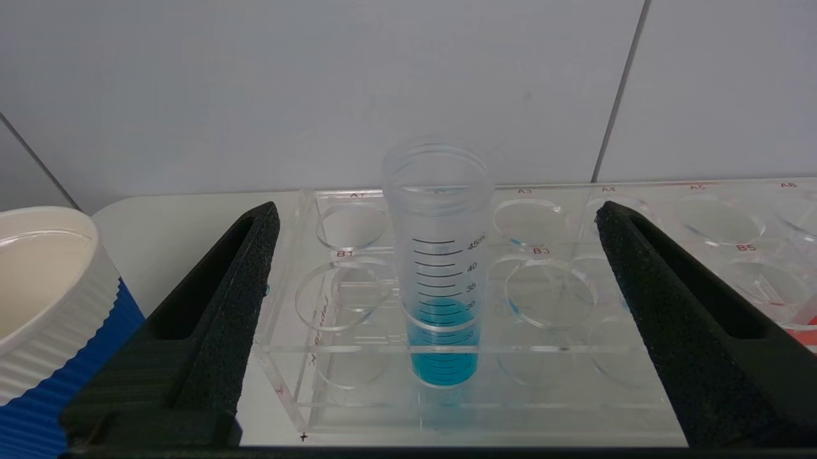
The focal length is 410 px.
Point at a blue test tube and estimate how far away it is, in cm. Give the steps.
Location: (440, 268)
Edge pixels: (397, 270), (486, 257)
Span in pixels = sqrt((486 - 397)^2 + (270 - 257)^2) = 90 px
True span: about 2.7 cm
Depth = focal length * true span / span in pixels = 410 * 2.7 / 90 = 12.3 cm
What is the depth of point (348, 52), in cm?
23.8
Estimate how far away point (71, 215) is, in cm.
15.4
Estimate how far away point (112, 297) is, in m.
0.147
